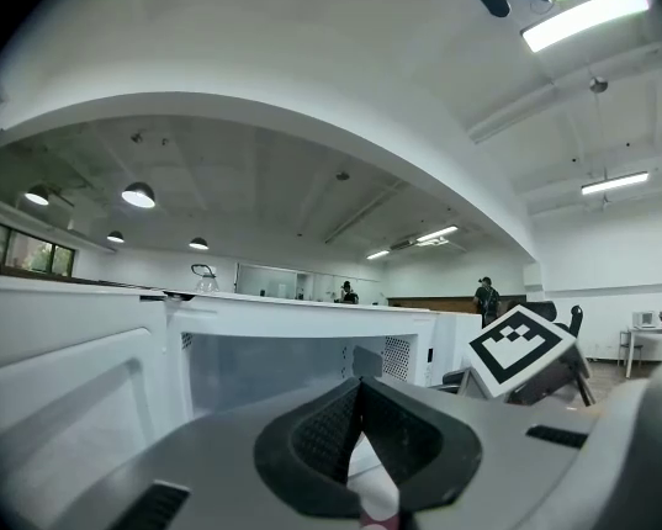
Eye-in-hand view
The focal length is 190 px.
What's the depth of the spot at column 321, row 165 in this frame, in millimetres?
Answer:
2934 millimetres from the camera.
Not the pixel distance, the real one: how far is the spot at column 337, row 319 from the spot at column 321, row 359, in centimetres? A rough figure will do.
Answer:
Around 30 centimetres.
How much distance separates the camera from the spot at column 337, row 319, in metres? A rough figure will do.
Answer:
0.19 metres from the camera.
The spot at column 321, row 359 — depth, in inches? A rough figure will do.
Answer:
Approximately 17 inches.
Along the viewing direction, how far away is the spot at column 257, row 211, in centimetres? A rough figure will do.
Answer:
It's roughly 441 centimetres from the lens.
